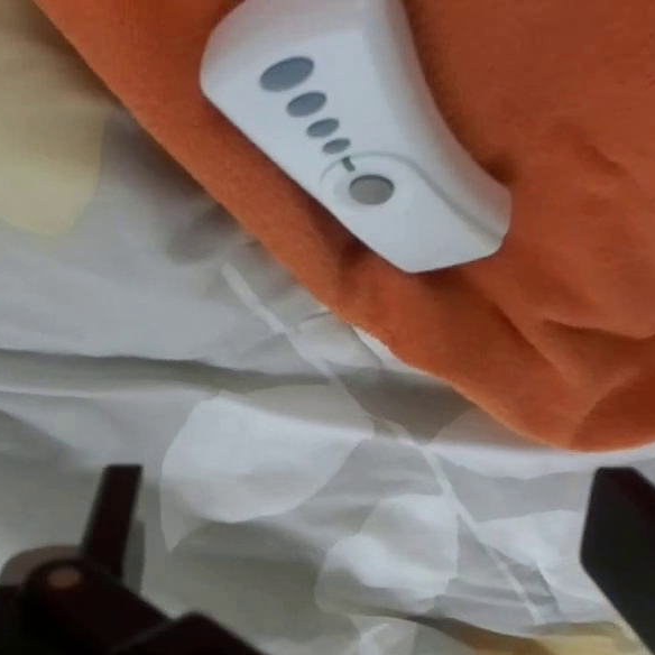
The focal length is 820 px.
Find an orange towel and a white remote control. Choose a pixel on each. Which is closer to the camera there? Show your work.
Orange towel: at (583, 225), depth ≈ 30.6 cm
White remote control: at (381, 158), depth ≈ 25.4 cm
Depths: 25.4 < 30.6
Answer: white remote control
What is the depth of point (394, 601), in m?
0.566
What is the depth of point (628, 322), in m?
0.344
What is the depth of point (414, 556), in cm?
53.4
